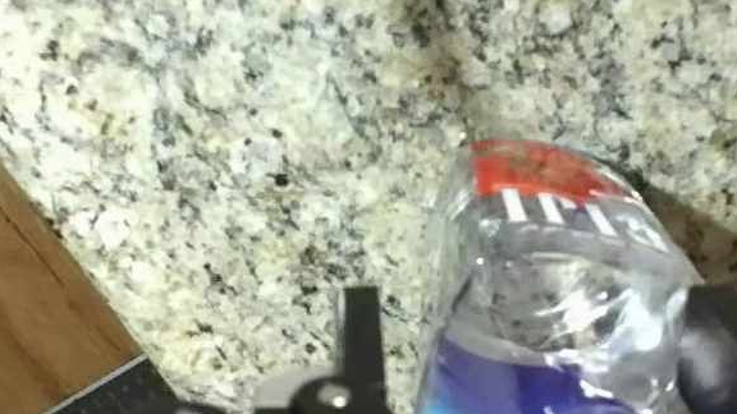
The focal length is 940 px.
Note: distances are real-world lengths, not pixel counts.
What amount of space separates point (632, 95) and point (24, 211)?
1089 millimetres

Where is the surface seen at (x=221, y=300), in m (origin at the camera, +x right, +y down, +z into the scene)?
(-0.052, 0.034, 0.333)

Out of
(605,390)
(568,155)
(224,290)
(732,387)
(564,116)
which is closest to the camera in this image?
(732,387)

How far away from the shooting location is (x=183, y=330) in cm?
33.8

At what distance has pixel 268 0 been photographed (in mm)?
304

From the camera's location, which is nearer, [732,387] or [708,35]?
[732,387]

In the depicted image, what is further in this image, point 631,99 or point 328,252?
point 328,252

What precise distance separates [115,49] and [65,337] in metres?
1.06

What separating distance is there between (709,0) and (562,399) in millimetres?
172

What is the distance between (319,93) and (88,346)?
42.41 inches

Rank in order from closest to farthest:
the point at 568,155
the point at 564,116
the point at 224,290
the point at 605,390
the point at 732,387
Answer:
the point at 732,387 → the point at 605,390 → the point at 568,155 → the point at 564,116 → the point at 224,290

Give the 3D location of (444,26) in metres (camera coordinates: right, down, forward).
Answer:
(0.024, -0.057, 0.301)

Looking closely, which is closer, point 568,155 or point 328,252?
point 568,155

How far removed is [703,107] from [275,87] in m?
0.14

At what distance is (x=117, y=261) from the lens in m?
0.33

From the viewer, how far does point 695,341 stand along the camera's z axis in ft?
0.54

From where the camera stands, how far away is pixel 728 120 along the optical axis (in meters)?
0.30

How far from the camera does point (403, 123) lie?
311 millimetres

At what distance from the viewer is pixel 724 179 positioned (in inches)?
12.11

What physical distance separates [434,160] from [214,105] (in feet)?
0.25

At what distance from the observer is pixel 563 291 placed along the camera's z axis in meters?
0.19

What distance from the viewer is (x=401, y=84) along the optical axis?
30.7 centimetres

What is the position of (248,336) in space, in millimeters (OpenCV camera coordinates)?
(-43, 47, 336)
